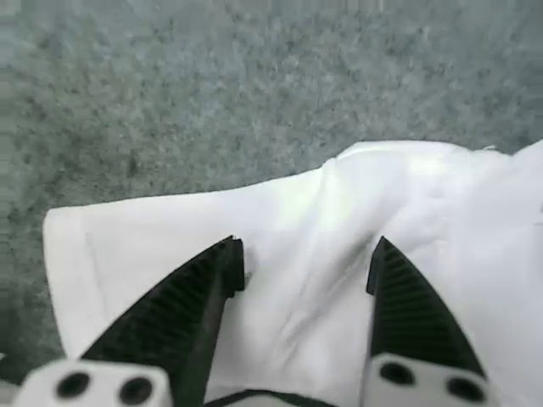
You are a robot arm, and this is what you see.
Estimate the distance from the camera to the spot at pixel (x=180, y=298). About 4.0 in.
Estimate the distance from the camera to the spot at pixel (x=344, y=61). About 5.0 in.
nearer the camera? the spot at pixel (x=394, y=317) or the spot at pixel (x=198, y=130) The spot at pixel (x=394, y=317).
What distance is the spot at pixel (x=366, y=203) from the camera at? About 5.0 in.
